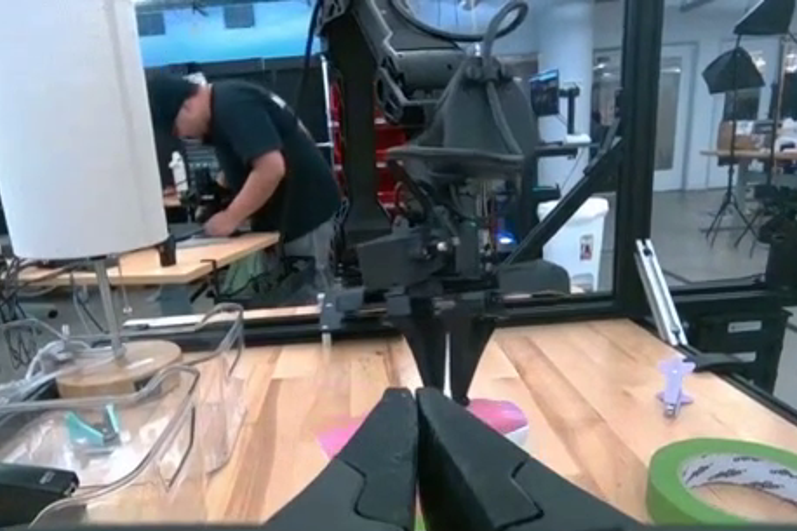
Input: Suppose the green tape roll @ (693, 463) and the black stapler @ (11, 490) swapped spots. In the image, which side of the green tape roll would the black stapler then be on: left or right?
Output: right
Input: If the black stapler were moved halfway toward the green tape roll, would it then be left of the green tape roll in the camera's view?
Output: yes
